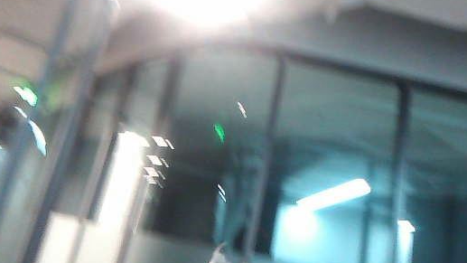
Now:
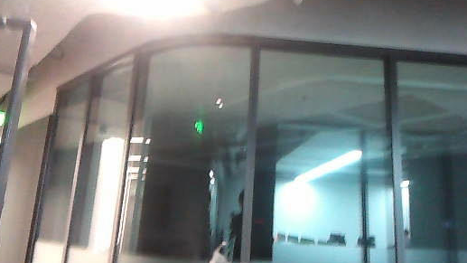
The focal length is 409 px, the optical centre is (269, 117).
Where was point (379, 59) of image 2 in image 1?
[396, 87]
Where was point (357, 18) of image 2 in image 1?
[379, 43]
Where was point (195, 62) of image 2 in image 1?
[227, 64]
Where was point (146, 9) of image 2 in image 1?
[192, 10]
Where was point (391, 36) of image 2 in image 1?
[409, 63]
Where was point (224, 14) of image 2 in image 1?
[259, 24]
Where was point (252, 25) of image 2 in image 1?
[283, 37]
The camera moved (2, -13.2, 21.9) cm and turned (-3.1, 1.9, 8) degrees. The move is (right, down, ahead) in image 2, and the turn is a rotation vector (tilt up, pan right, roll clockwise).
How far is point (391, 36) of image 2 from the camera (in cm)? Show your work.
In image 1: (409, 63)
Lens distortion: small
Without the rotation = (409, 63) rotated by (3.1, -1.9, -8) degrees = (385, 23)
Parallax in y = 23 - 36 = -13 px
Pixels from centre = 23 - 117 = -94 px
Depth = (focal length × move down - pixels from centre × move ahead) / parallax = (409 × (-13.2) - (-94) × 21.9) / (-13) = (-5398.8 - (-2058.6)) / (-13) = -3340.2 / (-13) = 256.9 cm
